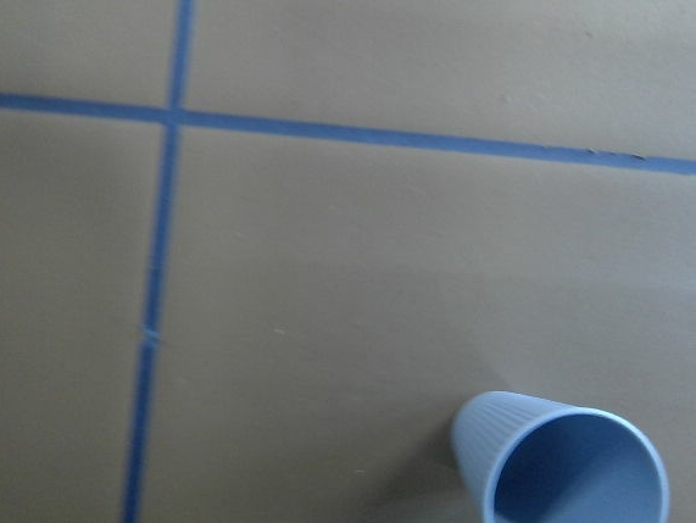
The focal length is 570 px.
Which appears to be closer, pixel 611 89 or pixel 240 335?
pixel 240 335

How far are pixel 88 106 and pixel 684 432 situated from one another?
427mm

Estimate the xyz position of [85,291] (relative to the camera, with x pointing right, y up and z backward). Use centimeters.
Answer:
(-15.7, -1.8, -34.0)

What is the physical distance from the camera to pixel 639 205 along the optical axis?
36.9 cm

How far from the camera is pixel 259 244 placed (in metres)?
0.349

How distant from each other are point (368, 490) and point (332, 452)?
1.27 inches

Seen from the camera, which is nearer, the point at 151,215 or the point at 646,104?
the point at 151,215

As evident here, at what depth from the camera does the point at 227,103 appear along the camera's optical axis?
352 mm

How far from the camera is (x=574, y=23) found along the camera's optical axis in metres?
0.372

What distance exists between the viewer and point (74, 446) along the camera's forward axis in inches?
13.16

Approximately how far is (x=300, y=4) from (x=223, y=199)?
0.436 feet

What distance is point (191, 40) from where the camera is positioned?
352 mm

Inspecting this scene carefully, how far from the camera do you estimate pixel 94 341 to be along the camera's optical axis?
1.110 feet

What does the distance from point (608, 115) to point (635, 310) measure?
12.8 cm

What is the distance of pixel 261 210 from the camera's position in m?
0.350

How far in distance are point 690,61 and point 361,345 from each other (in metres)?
0.288

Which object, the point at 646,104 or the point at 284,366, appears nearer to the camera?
the point at 284,366

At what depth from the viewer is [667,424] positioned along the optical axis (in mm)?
362

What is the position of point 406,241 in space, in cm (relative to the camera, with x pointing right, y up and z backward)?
(3.7, 1.2, -35.6)

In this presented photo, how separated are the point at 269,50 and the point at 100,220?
0.147 metres

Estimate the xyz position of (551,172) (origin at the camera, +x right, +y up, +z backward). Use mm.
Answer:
(131, 57, -365)
